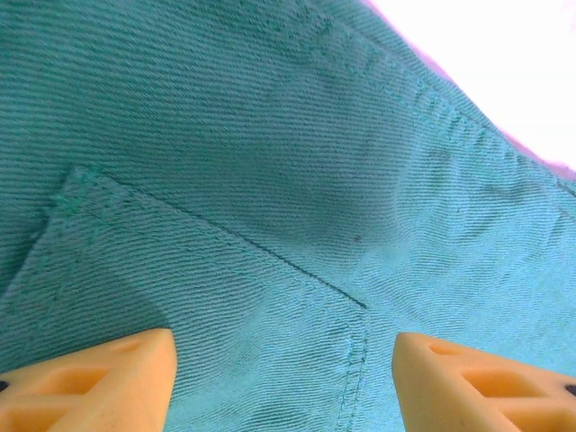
Input: Does point (210, 283) fall at a range of less than 22 cm from the camera?
Output: Yes.
Input: Which one is closer up, point (281, 378) or point (120, 266)?
Output: Point (120, 266).
Input: How far is it from the pocket at (207, 296) over to point (45, 304)? (in centimeters)
Output: Approximately 3.6 cm.
